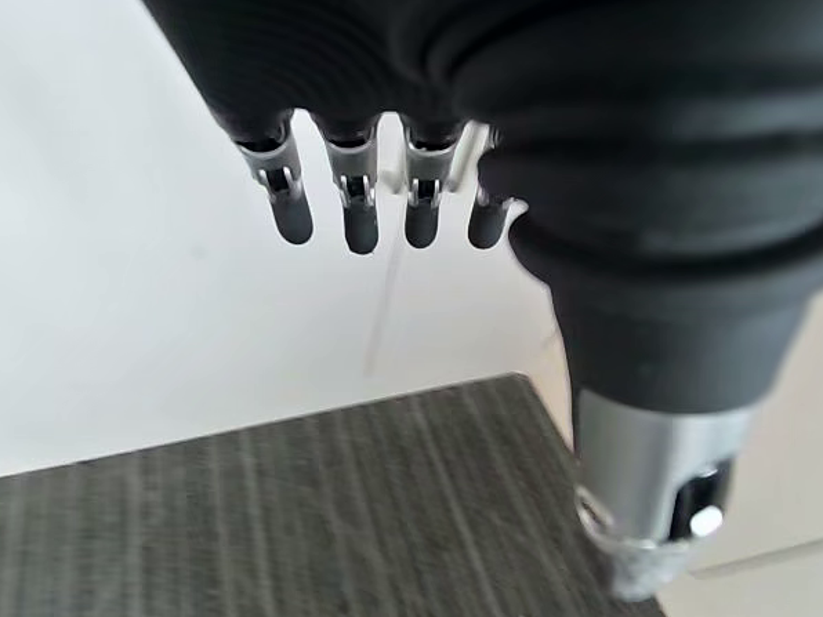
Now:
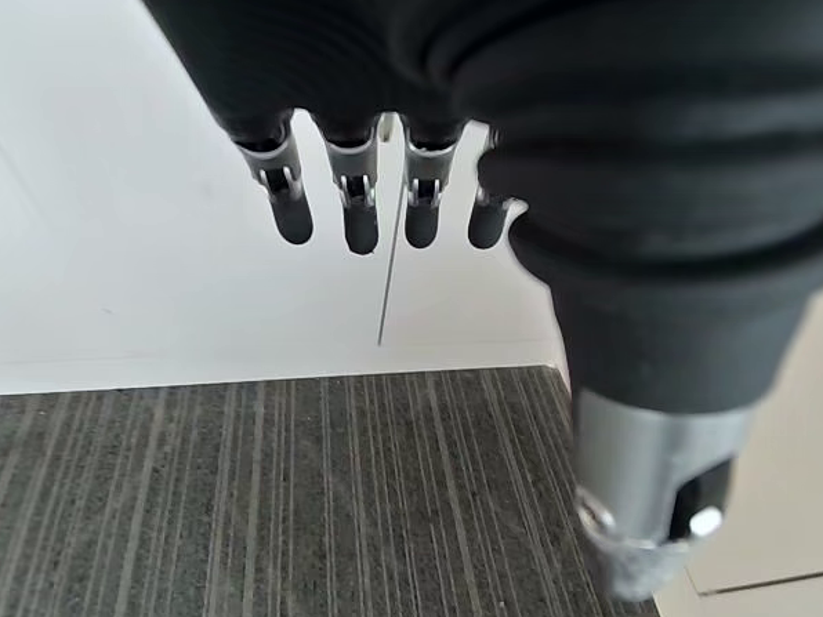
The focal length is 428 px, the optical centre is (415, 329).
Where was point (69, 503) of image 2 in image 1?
[52, 603]
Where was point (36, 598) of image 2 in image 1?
out of view
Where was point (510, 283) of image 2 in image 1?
[498, 308]
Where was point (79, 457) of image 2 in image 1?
[51, 548]
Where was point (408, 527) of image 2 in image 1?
[422, 559]
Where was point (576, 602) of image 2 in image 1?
[588, 603]
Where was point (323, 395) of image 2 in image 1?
[312, 434]
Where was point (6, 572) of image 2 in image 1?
out of view
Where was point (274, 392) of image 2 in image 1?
[259, 439]
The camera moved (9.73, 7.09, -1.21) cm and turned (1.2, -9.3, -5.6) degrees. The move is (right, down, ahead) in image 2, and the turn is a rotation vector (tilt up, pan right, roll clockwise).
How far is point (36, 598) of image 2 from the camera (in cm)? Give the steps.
In image 1: out of view, so can't triangulate
Depth by eye ≈ 56.1 cm
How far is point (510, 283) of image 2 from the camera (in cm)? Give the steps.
In image 1: (498, 308)
Lens distortion: small
With the camera's turn undone = (498, 308) rotated by (-1.2, 9.3, 5.6) degrees = (574, 328)
Parallax in x = 574 - 510 = 64 px
Pixels from centre = 574 - 415 = 159 px
Depth = (focal length · move right - pixels from centre · move ahead) / parallax = (428 · 9.73 - 159 · (-1.21)) / 64 = (4164.44 - (-192.39)) / 64 = 4356.83 / 64 = 68.1 cm
